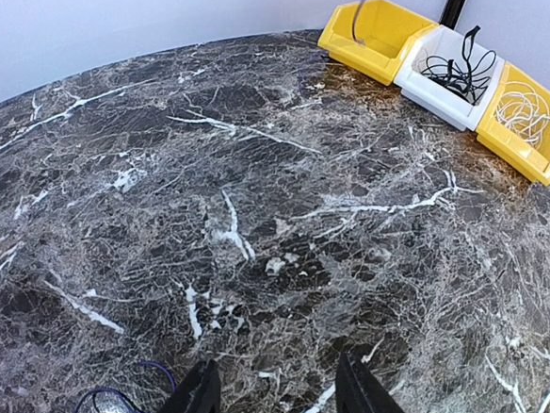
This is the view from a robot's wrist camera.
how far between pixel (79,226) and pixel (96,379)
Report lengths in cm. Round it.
13 centimetres
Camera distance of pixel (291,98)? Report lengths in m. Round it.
0.37 metres
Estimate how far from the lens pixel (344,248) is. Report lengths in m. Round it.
0.26 metres
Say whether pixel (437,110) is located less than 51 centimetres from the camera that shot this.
yes
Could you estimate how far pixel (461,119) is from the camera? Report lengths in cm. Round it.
34 centimetres
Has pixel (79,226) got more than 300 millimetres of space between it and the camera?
no
